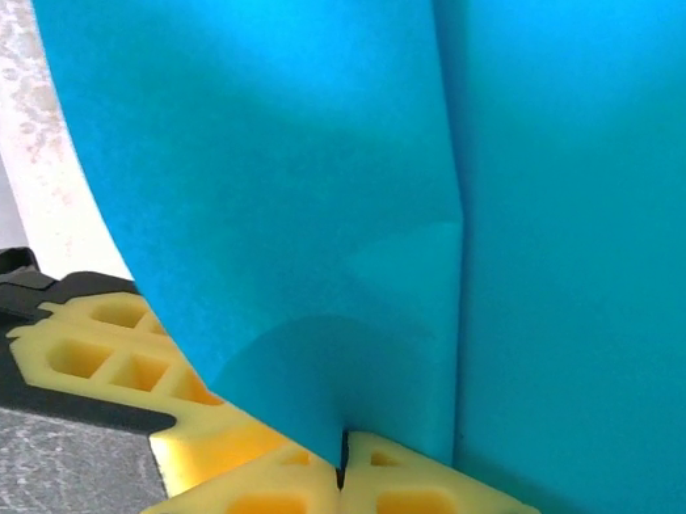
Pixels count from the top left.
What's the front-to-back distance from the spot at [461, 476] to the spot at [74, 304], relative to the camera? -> The gap is 1.5 in.
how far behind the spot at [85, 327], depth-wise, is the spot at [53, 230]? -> Depth difference is 11.2 in.
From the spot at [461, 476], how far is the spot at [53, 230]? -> Estimated: 15.6 in.
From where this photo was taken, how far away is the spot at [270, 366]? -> The depth is 3.0 in.
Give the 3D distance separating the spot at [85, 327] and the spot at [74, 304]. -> ~0.4 in
